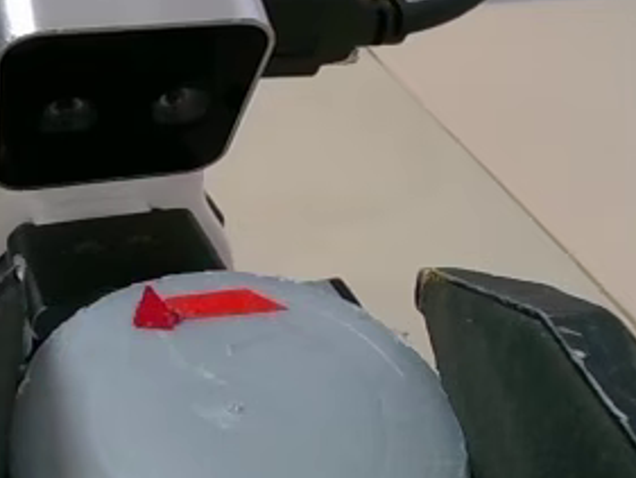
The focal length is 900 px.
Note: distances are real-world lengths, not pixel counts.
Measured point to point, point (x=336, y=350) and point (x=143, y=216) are 77 millimeters apart.
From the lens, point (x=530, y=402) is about 84 millimeters away.
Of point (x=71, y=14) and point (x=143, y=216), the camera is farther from point (x=143, y=216).
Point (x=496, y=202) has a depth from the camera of 489 millimeters.
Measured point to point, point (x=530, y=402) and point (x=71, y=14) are 79 millimeters apart.
